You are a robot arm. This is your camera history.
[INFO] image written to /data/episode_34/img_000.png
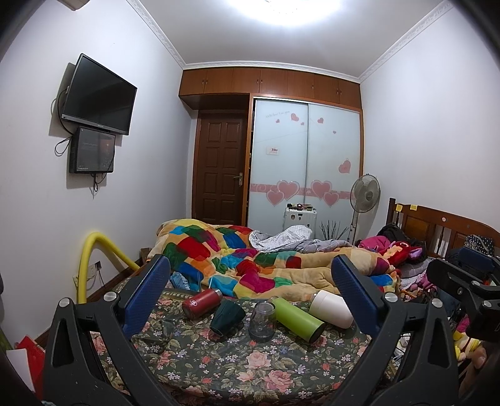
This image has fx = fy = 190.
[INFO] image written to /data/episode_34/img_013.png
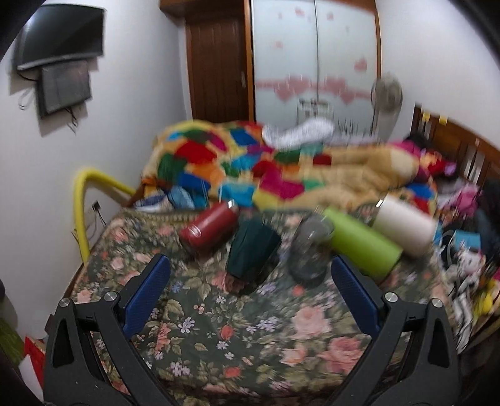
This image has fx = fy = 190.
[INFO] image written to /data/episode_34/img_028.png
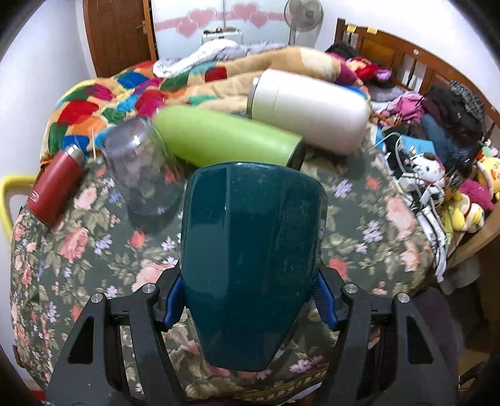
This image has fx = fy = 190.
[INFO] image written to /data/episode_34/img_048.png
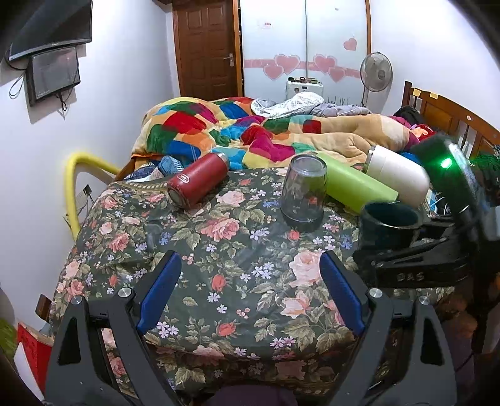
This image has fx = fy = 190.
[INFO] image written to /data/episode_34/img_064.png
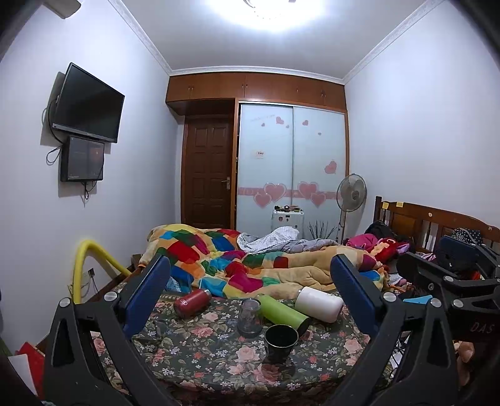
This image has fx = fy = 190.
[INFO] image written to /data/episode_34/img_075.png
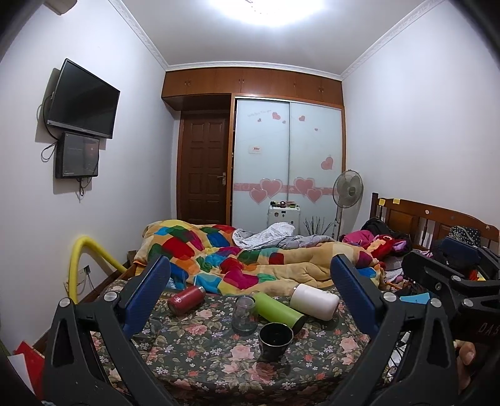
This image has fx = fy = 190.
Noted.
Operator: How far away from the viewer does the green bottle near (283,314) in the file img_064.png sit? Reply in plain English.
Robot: From where the picture was taken, the green bottle near (283,314) in the file img_064.png is about 0.44 m away.
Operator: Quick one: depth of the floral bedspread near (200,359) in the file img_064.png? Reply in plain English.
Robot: The floral bedspread near (200,359) in the file img_064.png lies at roughly 0.32 m from the camera.
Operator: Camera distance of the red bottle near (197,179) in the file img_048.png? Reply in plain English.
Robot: Measured from the camera, the red bottle near (197,179) in the file img_048.png is 0.31 m away.
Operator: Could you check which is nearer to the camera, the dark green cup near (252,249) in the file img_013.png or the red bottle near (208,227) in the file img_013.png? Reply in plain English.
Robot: Of the dark green cup near (252,249) in the file img_013.png and the red bottle near (208,227) in the file img_013.png, the one in front from the camera's view is the dark green cup.
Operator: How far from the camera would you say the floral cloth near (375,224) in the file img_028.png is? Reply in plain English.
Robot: From where the picture was taken, the floral cloth near (375,224) in the file img_028.png is about 0.17 m away.
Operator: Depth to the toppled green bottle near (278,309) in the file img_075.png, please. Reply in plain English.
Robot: The estimated depth of the toppled green bottle near (278,309) in the file img_075.png from the camera is 0.44 m.
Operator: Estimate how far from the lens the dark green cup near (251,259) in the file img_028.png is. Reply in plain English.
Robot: In camera coordinates, the dark green cup near (251,259) in the file img_028.png has a depth of 0.07 m.
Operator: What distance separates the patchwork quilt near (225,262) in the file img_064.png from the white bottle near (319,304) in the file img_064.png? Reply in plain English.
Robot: distance from the patchwork quilt near (225,262) in the file img_064.png to the white bottle near (319,304) in the file img_064.png is roughly 0.66 m
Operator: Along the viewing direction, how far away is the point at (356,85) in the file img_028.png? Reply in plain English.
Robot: Along the camera's viewing axis, the point at (356,85) in the file img_028.png is 0.57 m out.
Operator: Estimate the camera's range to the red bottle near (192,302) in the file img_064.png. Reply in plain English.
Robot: Along the camera's viewing axis, the red bottle near (192,302) in the file img_064.png is 0.49 m out.
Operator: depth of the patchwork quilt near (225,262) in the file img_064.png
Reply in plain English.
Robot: The image puts the patchwork quilt near (225,262) in the file img_064.png at a depth of 1.02 m.
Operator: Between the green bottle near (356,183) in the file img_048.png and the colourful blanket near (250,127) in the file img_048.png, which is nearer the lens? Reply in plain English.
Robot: Of the colourful blanket near (250,127) in the file img_048.png and the green bottle near (356,183) in the file img_048.png, the one in front from the camera's view is the green bottle.
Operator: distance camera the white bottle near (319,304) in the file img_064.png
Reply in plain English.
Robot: The white bottle near (319,304) in the file img_064.png appears at a camera distance of 0.45 m.
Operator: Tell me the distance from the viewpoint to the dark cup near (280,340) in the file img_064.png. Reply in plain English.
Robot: The dark cup near (280,340) in the file img_064.png sits 0.35 m from the camera.
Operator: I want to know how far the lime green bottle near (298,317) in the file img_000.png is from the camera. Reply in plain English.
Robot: The lime green bottle near (298,317) in the file img_000.png has a depth from the camera of 0.41 m.
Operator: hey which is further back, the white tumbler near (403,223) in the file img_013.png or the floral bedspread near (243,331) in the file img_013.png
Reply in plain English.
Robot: Of the two, the white tumbler near (403,223) in the file img_013.png and the floral bedspread near (243,331) in the file img_013.png, the farther is the white tumbler.
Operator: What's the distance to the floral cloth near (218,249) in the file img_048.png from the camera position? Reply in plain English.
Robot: The distance from the camera to the floral cloth near (218,249) in the file img_048.png comes out to 0.26 m.
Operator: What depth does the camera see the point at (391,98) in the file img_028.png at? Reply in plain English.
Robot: Relative to the camera, the point at (391,98) in the file img_028.png sits at a depth of 0.74 m.
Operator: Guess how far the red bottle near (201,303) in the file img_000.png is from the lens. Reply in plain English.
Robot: By my estimate, the red bottle near (201,303) in the file img_000.png is 0.47 m from the camera.
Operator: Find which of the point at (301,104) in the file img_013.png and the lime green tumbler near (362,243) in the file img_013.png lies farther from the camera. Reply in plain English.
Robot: From the camera's viewpoint, the farther of the point at (301,104) in the file img_013.png and the lime green tumbler near (362,243) in the file img_013.png is the point at (301,104) in the file img_013.png.
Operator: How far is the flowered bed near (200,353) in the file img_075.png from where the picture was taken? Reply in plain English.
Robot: By my estimate, the flowered bed near (200,353) in the file img_075.png is 0.34 m from the camera.
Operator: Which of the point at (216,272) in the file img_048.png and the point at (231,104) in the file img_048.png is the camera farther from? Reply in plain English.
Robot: Comparing how far the point at (216,272) in the file img_048.png and the point at (231,104) in the file img_048.png are from the camera, the farther is the point at (231,104) in the file img_048.png.
